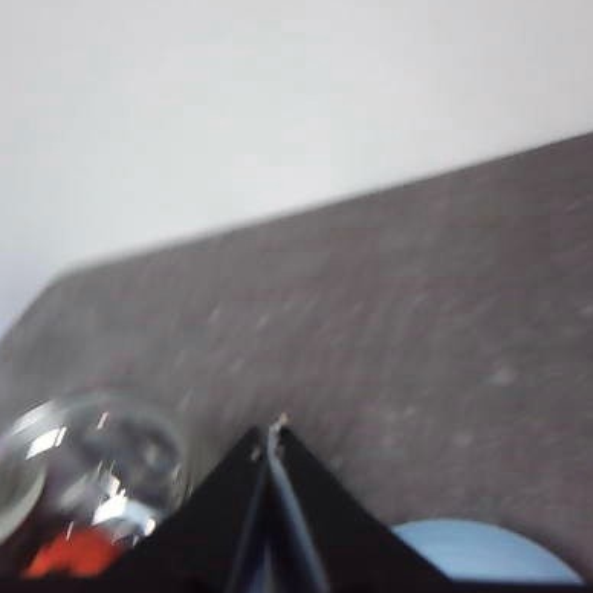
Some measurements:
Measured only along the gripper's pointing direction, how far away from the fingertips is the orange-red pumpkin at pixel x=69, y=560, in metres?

0.236 m

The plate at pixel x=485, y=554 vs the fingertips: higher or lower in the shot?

lower

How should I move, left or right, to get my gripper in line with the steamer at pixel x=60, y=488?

left

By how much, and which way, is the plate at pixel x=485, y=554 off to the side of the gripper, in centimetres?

12.9 cm to the right

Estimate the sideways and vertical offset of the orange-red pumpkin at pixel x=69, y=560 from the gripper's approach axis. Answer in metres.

0.126 m to the left / 0.233 m down

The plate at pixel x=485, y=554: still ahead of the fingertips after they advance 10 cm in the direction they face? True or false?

true

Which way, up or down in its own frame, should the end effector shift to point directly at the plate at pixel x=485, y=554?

down

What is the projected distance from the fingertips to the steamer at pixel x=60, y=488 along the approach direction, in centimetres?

32.2 cm

